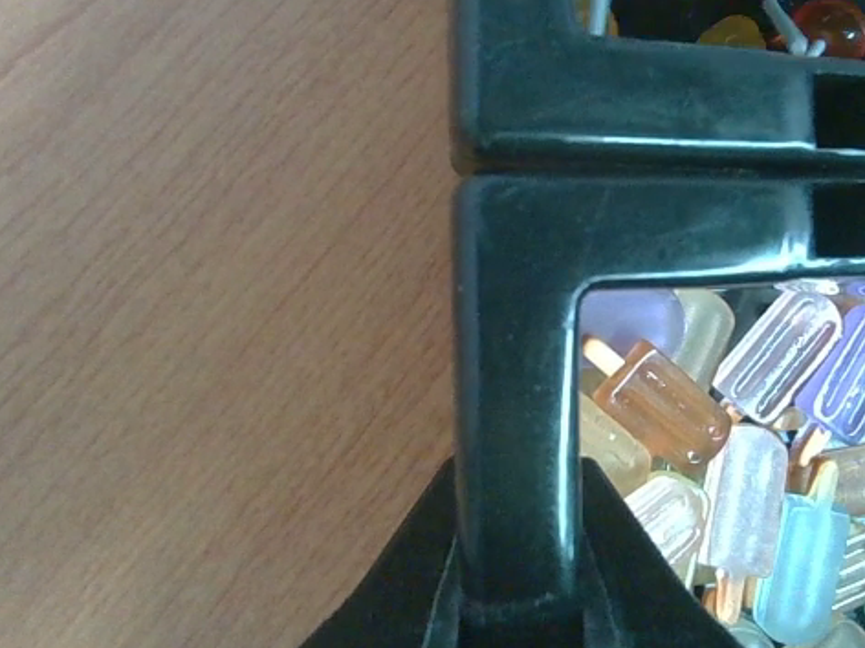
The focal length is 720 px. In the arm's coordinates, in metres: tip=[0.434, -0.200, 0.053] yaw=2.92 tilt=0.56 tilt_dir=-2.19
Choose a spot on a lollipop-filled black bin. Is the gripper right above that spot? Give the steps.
Lollipop-filled black bin: pixel (550, 94)
Where the gripper would land: (474, 446)
Offset right in the image ≈ -0.008 m (as if seen from straight overhead; perspective puts the point's pixel right of the landing spot)
Offset up in the image ≈ 0.043 m
Image right, in the arm's axes = (cos(yaw), sin(yaw)) = (cos(2.92), sin(2.92)) = (-0.976, 0.220)
Image up, in the arm's axes = (-sin(yaw), cos(yaw)) = (-0.220, -0.976)
Move = offset right × image right + offset up × image up = -0.008 × (-0.976, 0.220) + 0.043 × (-0.220, -0.976) = (-0.002, -0.044) m
Goal = tip + move = (0.434, -0.200) + (-0.002, -0.044) = (0.432, -0.244) m
Length of the move = √((-0.002)² + (-0.044)²) = 0.044 m
Lined up (within 0.02 m)? 0.044 ≥ 0.02, so no
